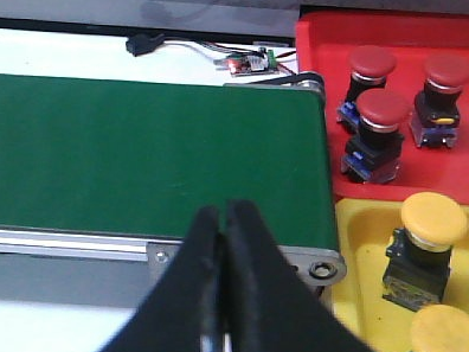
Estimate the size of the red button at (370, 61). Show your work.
True span ≈ 3.6 cm
Endpoints: (349, 61), (396, 61)
Apparent span = 396 − 349 = 47 px
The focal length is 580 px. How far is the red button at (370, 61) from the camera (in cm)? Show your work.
Depth = focal length × true span / apparent span = 580 × 3.6 / 47 = 44.4 cm
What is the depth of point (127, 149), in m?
0.394
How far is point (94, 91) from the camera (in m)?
0.444
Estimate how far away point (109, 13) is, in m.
0.634
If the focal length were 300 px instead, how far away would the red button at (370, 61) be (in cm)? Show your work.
Depth = focal length × true span / apparent span = 300 × 3.6 / 47 = 23.0 cm
